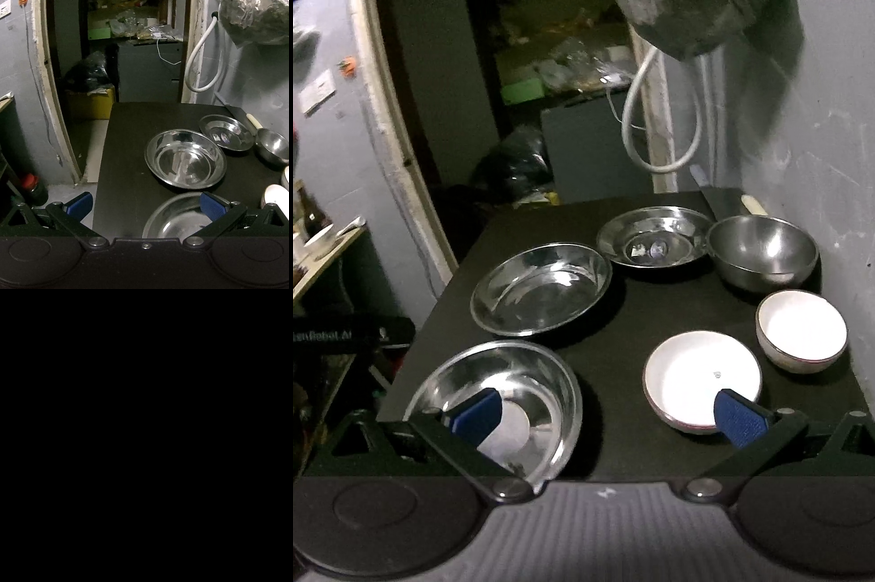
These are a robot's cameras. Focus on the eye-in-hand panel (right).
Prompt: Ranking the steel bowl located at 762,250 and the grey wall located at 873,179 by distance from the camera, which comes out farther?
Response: The steel bowl.

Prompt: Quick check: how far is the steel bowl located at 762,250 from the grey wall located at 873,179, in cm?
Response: 17.0cm.

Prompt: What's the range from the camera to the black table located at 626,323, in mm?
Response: 330mm.

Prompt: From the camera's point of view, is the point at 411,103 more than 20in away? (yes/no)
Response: Yes.

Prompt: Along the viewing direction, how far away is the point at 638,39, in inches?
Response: 23.7in.

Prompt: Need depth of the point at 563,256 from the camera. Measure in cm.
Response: 41.9cm.

